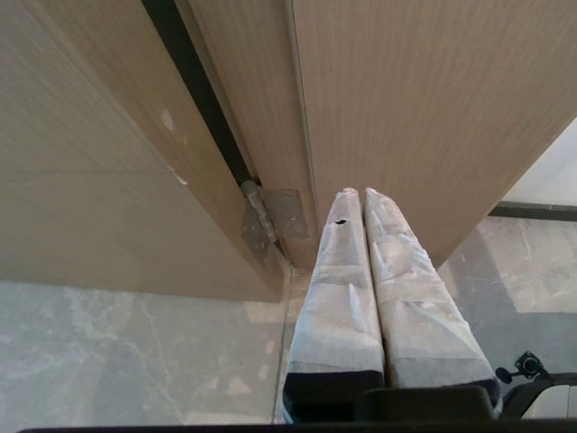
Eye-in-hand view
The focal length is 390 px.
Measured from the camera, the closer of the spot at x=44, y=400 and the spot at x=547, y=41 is the spot at x=547, y=41.
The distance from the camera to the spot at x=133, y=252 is 46.9 cm.
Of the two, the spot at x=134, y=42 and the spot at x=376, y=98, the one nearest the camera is the spot at x=134, y=42.
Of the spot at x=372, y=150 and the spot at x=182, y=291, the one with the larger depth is the spot at x=182, y=291.
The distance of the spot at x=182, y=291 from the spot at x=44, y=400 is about 29.5 cm.
